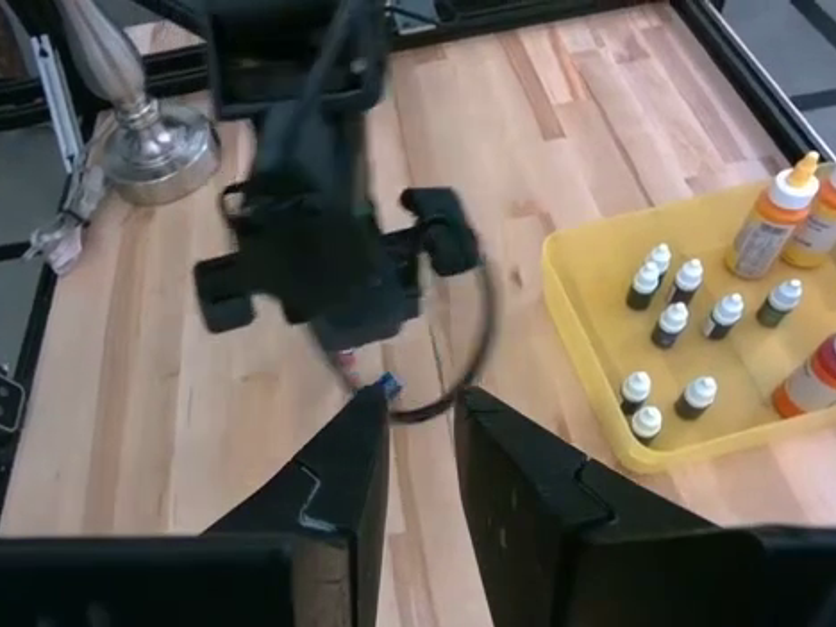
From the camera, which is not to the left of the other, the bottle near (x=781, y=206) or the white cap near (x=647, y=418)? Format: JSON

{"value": "the bottle"}

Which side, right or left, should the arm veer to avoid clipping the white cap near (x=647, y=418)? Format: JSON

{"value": "left"}

